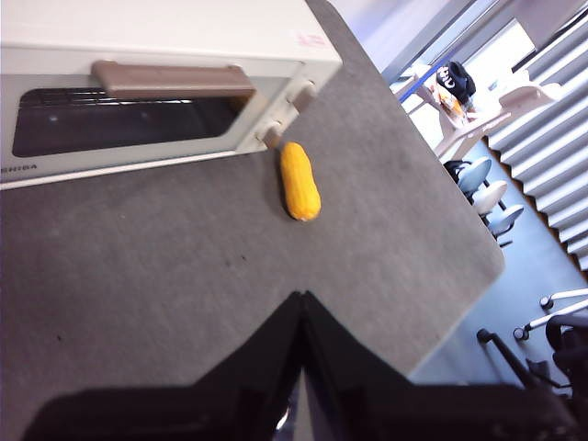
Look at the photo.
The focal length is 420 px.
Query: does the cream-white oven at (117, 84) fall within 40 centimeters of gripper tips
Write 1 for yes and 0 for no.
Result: 1
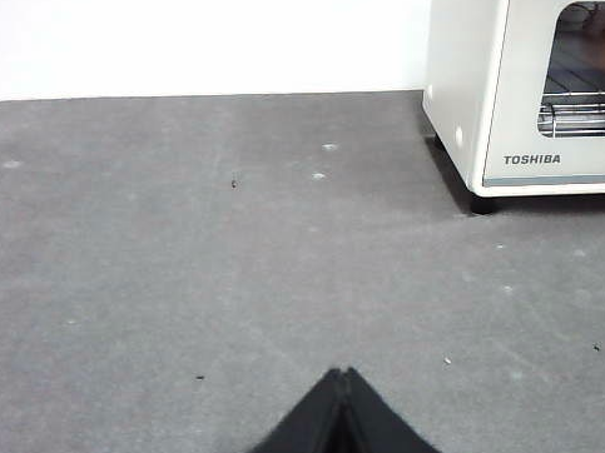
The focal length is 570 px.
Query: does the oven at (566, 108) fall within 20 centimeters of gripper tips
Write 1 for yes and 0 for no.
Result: 0
